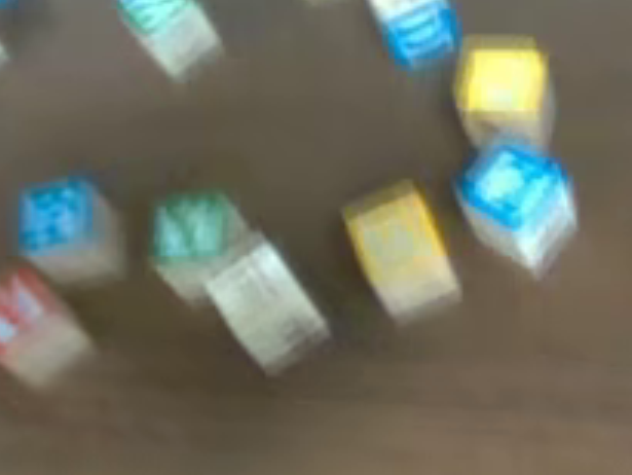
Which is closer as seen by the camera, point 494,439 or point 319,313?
point 494,439

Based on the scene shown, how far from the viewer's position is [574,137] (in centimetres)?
40.9

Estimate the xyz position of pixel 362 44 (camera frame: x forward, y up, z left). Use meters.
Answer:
(0.474, 0.092, -0.023)

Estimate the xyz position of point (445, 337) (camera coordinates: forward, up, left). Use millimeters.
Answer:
(383, -38, -51)

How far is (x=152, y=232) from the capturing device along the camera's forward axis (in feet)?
1.502

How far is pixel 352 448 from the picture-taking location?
1.224ft

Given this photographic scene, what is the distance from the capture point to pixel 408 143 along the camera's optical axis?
0.435 m

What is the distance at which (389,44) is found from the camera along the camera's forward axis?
0.453m

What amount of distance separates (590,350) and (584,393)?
0.056ft

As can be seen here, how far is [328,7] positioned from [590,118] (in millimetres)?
151

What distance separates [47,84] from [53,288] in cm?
12.6

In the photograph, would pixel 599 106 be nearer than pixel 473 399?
No

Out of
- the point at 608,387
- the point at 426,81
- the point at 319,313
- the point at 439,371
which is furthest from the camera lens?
the point at 426,81

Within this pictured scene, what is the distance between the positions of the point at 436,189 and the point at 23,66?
25.0cm

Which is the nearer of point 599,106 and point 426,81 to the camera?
point 599,106

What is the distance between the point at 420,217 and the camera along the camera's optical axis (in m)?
0.376

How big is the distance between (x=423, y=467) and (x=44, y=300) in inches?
6.73

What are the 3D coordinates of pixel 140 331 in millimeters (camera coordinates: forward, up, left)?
(432, -40, 73)

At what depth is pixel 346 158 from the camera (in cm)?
44.2

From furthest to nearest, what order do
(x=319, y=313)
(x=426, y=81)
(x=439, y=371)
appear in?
1. (x=426, y=81)
2. (x=319, y=313)
3. (x=439, y=371)

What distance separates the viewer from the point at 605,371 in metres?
0.355

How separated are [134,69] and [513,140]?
20.8 cm

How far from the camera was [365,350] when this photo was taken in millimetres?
392
